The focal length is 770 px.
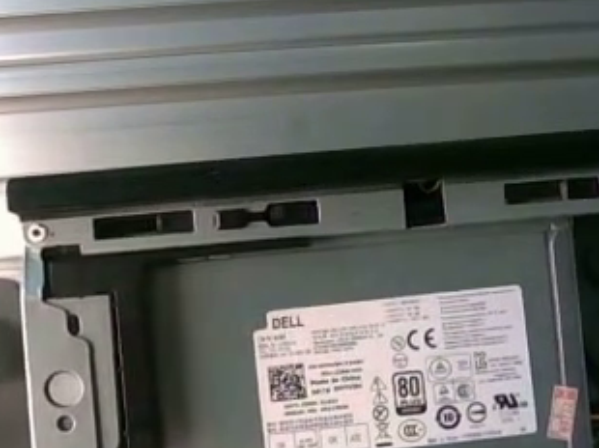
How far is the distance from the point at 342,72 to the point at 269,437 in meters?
0.23

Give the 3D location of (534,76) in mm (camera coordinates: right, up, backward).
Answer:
(117, 73, -395)

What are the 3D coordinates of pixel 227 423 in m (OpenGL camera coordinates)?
(-0.020, -0.056, -0.210)

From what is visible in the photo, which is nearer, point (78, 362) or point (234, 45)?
point (78, 362)

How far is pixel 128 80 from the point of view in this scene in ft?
1.26

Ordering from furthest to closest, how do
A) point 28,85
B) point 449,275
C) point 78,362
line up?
1. point 28,85
2. point 449,275
3. point 78,362

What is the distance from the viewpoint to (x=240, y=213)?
0.21 metres

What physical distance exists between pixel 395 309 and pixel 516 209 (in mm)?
43

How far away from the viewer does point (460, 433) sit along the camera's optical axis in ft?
0.70

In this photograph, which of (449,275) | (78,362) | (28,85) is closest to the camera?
(78,362)

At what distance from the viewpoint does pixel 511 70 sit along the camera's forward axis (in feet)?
1.29

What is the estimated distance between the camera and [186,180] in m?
0.21

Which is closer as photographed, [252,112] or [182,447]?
[182,447]

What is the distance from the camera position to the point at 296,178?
0.21 meters

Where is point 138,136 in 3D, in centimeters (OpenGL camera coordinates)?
(-8.0, 4.3, -38.0)

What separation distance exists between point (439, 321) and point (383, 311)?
1.6 cm

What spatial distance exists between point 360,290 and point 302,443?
0.152 feet

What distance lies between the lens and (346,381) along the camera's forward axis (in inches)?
8.43

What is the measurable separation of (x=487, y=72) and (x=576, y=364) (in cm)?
21.0

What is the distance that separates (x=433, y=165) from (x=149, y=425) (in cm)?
10.5

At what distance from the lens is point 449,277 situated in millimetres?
219

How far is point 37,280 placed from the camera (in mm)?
200

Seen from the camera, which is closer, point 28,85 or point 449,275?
point 449,275
